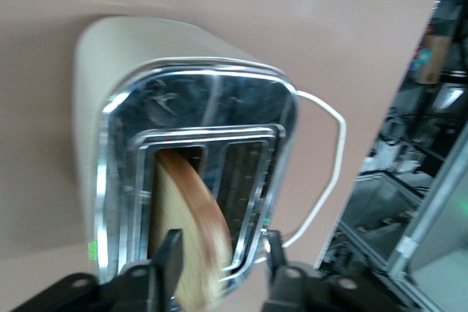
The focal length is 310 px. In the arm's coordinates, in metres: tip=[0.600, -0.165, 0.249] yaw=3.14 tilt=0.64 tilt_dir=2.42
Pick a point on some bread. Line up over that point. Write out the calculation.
Bread: pixel (193, 222)
Spot straight below the gripper: (206, 216)
Error right in the image ≈ -0.008 m
Error up in the image ≈ -0.001 m
Image right, in the arm's axes = (cos(yaw), sin(yaw)) = (cos(3.14), sin(3.14)) = (-1.000, 0.002)
Image up, in the arm's axes = (-sin(yaw), cos(yaw)) = (-0.002, -1.000)
Move = error right * image right + error up * image up = -0.008 * (-1.000, 0.002) + (-0.001) * (-0.002, -1.000) = (0.008, 0.001) m
Target = tip + move = (0.600, -0.165) + (0.008, 0.001) = (0.608, -0.164) m
Length of the move = sqrt(0.008^2 + 0.001^2) = 0.008 m
Lined up already (within 0.02 m)? 0.008 < 0.02, so yes
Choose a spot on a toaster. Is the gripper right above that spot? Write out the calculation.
Toaster: pixel (110, 78)
Spot straight below the gripper: (206, 216)
Error right in the image ≈ -0.029 m
Error up in the image ≈ 0.072 m
Image right, in the arm's axes = (cos(yaw), sin(yaw)) = (cos(3.14), sin(3.14)) = (-1.000, 0.002)
Image up, in the arm's axes = (-sin(yaw), cos(yaw)) = (-0.002, -1.000)
Move = error right * image right + error up * image up = -0.029 * (-1.000, 0.002) + 0.072 * (-0.002, -1.000) = (0.029, -0.072) m
Target = tip + move = (0.600, -0.165) + (0.029, -0.072) = (0.629, -0.237) m
Length of the move = sqrt(0.029^2 + (-0.072)^2) = 0.078 m
Lined up (within 0.02 m)? 0.078 >= 0.02, so no
